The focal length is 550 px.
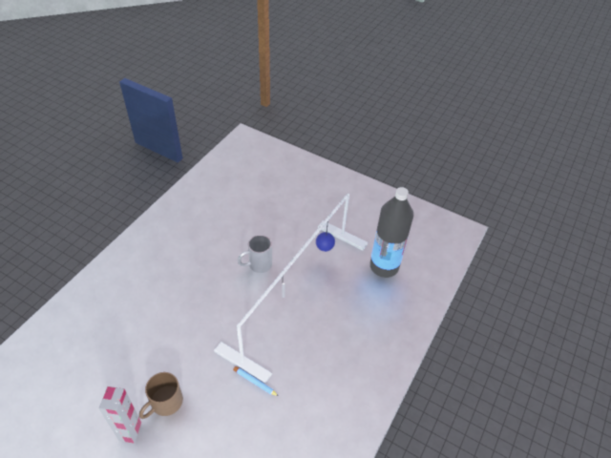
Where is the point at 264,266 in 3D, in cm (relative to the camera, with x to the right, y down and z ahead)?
(-11.6, 10.8, 157.3)

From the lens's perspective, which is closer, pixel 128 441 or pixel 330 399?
pixel 128 441

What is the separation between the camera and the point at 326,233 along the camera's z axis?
153.6 centimetres

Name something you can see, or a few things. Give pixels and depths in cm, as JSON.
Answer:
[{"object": "bottle", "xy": [391, 235], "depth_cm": 145.4}, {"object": "mug", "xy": [161, 392], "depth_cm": 134.3}, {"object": "ball", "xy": [325, 241], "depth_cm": 153.6}, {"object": "marker", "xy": [254, 381], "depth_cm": 136.2}]

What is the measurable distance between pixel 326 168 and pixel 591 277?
141.0cm

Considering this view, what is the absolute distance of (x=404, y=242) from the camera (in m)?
1.493

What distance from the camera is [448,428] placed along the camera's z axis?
6.560 ft

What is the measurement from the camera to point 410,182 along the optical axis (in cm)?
282.7

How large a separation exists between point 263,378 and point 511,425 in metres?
1.132

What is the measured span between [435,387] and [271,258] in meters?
0.949

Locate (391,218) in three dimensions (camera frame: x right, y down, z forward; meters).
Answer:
(0.223, -0.026, 1.418)

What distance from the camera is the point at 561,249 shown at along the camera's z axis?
8.436ft

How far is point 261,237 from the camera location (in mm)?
1568

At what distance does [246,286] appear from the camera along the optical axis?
1.559m

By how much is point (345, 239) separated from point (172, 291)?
1.740 feet

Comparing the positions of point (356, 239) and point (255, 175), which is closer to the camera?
point (356, 239)

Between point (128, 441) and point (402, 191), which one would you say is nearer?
point (128, 441)

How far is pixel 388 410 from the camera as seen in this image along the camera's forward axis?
133.7cm
